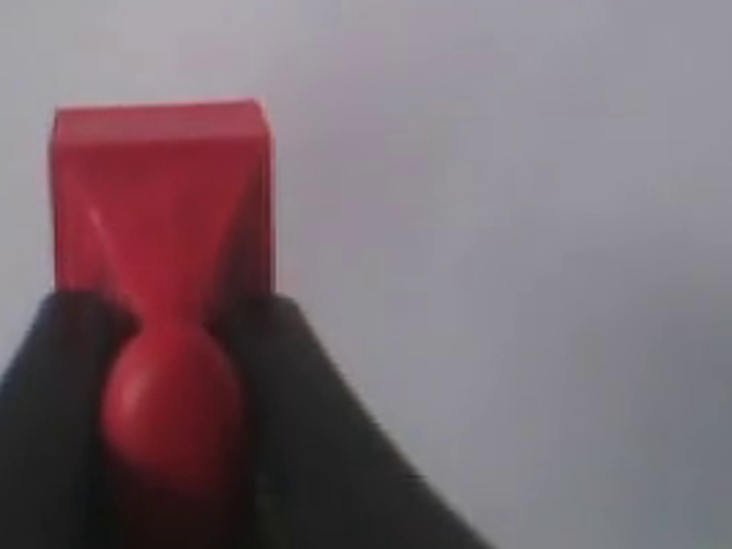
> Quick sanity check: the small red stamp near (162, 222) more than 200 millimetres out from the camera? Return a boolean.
false
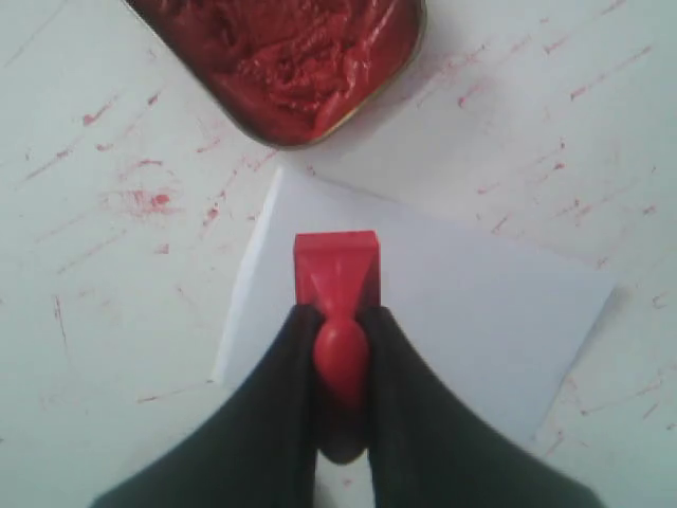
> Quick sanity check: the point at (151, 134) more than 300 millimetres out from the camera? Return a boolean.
false
